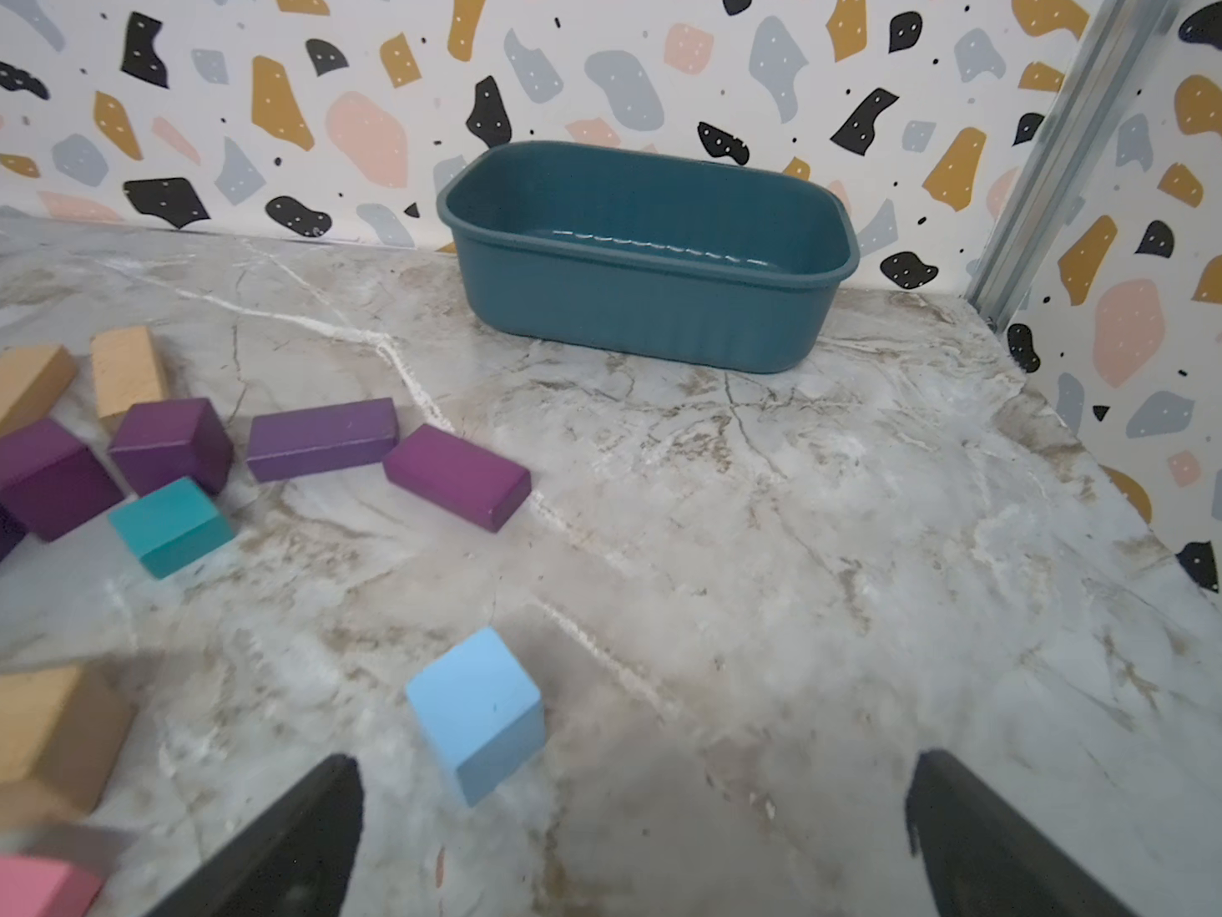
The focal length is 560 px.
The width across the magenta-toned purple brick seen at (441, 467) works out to 3.0 cm.
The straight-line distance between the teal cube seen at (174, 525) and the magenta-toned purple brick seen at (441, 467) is 9.9 cm.
